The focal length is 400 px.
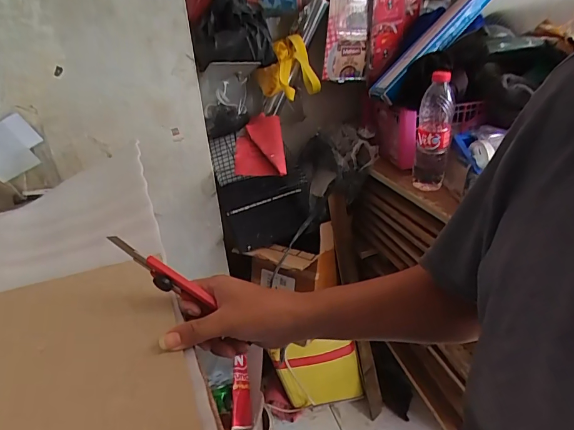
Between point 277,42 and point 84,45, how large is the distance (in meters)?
0.36

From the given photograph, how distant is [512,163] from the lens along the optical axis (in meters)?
0.27

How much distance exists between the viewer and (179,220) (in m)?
0.91

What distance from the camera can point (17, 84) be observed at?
2.252 ft

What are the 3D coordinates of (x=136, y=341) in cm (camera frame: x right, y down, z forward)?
(-15.4, 13.0, 41.0)

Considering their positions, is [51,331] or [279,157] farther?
[279,157]

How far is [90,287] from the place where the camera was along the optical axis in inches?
18.32

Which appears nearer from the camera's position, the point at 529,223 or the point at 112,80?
the point at 529,223

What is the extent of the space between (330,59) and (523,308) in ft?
2.43

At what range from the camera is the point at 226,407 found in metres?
0.99

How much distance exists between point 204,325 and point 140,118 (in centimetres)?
51.3

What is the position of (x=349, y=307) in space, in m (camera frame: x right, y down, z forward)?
(0.067, 0.100, 0.432)

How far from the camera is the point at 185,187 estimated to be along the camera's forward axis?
0.86 meters

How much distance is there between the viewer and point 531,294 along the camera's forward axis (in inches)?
9.46

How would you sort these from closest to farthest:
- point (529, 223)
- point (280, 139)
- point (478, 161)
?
point (529, 223) → point (478, 161) → point (280, 139)

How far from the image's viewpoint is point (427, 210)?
2.585ft

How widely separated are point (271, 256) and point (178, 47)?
0.47 meters

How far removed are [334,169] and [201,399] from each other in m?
0.67

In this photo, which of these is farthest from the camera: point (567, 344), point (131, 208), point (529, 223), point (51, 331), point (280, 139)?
point (280, 139)

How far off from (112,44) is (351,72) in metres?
0.49

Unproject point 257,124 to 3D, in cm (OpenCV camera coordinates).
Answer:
(-6.6, -20.2, 89.3)

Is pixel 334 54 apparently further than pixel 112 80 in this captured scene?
Yes

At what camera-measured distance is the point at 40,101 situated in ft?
2.33
